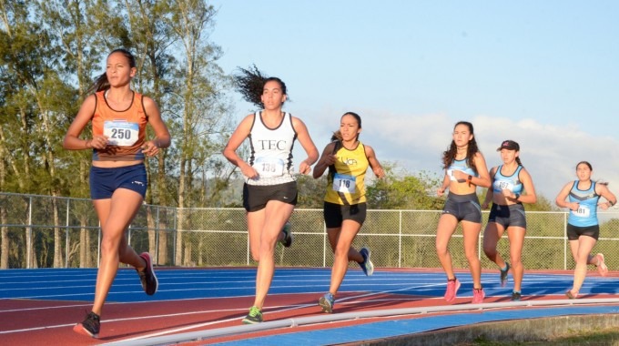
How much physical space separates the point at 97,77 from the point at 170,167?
37700 mm

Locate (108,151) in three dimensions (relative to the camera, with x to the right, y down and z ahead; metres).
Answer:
(-1.57, -0.17, 7.98)

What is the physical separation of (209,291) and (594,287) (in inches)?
313

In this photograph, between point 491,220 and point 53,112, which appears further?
point 53,112

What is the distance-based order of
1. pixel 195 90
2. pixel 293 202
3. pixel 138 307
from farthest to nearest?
1. pixel 195 90
2. pixel 138 307
3. pixel 293 202

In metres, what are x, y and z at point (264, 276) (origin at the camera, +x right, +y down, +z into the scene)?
(-0.40, 0.91, 9.03)

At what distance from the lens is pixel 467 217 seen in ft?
40.5

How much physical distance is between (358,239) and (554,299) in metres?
20.4

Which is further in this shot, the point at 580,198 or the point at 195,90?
the point at 195,90

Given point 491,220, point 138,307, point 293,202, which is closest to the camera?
point 293,202

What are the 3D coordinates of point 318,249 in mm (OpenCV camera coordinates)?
(297, 2607, 35062)

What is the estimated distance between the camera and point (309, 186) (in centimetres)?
5109

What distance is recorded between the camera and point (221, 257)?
35.6 m

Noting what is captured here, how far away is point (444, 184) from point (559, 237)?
20.8 meters

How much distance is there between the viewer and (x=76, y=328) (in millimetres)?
7523

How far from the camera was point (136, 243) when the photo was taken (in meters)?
30.9

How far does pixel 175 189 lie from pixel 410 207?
442 inches

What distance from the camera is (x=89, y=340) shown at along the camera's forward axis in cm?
776

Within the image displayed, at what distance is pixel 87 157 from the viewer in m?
44.2

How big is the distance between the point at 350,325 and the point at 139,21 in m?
38.2

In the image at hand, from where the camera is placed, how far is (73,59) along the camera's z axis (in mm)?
46719

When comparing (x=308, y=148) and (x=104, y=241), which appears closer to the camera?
(x=104, y=241)

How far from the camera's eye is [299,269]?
28.6 m
